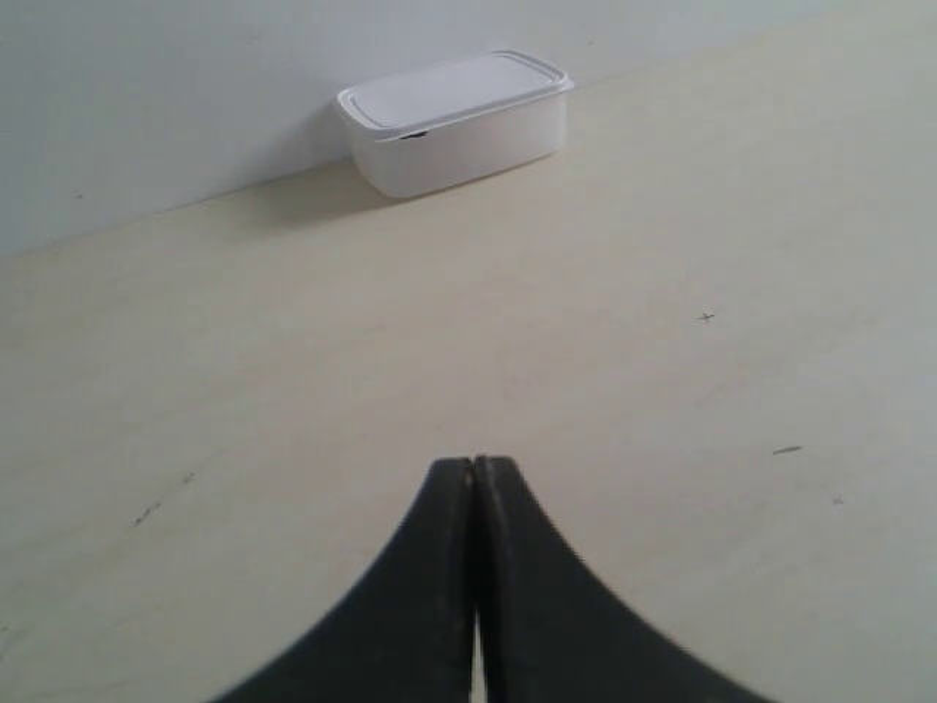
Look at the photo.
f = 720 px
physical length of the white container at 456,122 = 19 cm
